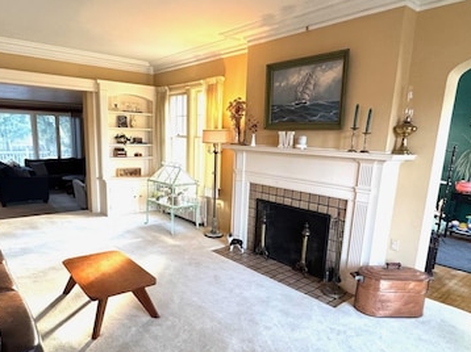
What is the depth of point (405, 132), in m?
2.867
